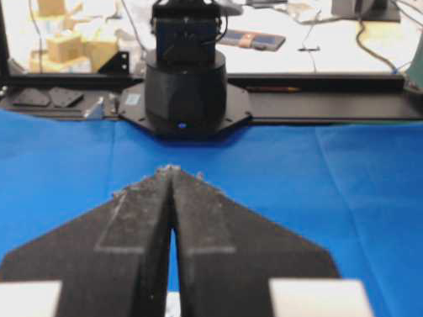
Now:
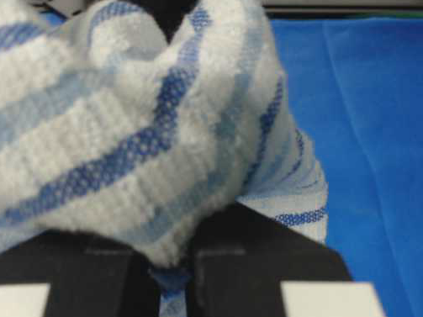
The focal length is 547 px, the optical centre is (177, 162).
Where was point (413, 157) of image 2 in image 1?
[382, 205]
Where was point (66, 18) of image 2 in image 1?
[134, 123]
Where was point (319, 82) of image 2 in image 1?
[313, 162]
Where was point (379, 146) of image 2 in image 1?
[357, 199]
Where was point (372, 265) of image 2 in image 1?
[351, 264]
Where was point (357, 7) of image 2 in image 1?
[341, 118]
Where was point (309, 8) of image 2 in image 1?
[305, 119]
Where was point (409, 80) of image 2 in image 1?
[380, 161]
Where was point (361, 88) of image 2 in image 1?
[344, 166]
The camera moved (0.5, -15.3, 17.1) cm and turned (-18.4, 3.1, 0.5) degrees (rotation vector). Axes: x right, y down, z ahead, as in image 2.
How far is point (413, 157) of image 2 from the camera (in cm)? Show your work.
Match in image 1: (382, 205)
Lens distortion: small
Corrected for the turn = (382, 205) rotated by (18.4, -3.1, -0.5) degrees = (353, 26)
Parallax in y = 26 − 157 = -131 px
Pixels from centre = 26 − 162 = -136 px
Depth = (focal length × move down − pixels from centre × move ahead) / parallax = (547 × (-15.3) − (-136) × 17.1) / (-131) = (-8369.1 − (-2325.6)) / (-131) = -6043.5 / (-131) = 46.1 cm
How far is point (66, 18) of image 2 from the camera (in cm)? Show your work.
Match in image 1: (134, 123)
Lens distortion: small
Corrected for the turn = (134, 123) rotated by (18.4, -3.1, -0.5) degrees = (98, -65)
Parallax in y = -65 − 18 = -83 px
Pixels from centre = -65 − 162 = -227 px
Depth = (focal length × move down − pixels from centre × move ahead) / parallax = (547 × (-15.3) − (-227) × 17.1) / (-83) = (-8369.1 − (-3881.7)) / (-83) = -4487.4 / (-83) = 54.1 cm
